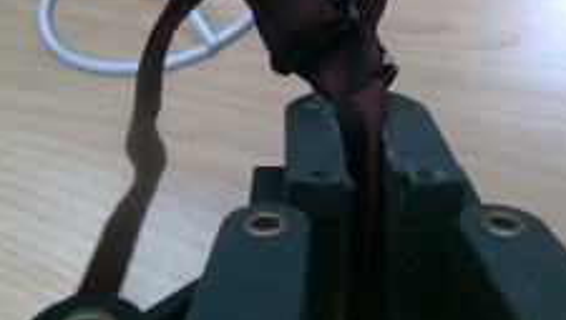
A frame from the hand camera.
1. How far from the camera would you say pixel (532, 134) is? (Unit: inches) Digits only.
8.4
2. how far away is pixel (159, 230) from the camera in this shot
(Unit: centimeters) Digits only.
21.4
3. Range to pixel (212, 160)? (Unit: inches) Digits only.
9.0
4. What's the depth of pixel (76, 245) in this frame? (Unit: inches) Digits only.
8.5
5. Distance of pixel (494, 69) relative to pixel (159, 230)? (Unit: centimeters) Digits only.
15.6
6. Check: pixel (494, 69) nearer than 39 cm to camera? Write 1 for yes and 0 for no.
1
